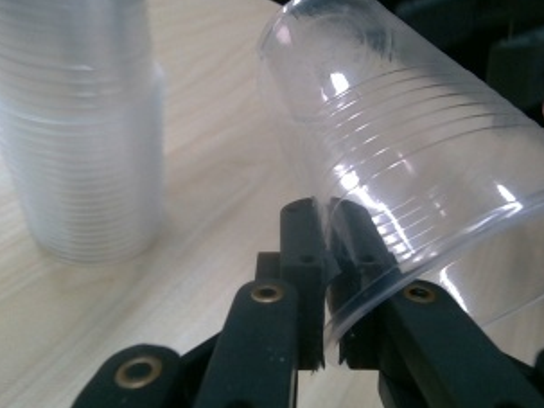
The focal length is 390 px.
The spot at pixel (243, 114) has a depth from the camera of 34 centimetres.
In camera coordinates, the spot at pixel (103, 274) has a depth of 21 centimetres.
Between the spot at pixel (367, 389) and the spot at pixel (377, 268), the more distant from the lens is the spot at pixel (367, 389).
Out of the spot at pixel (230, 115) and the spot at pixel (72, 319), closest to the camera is the spot at pixel (72, 319).
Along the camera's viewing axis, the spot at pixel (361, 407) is 19 centimetres out.
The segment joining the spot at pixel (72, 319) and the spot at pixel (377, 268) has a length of 17 centimetres.
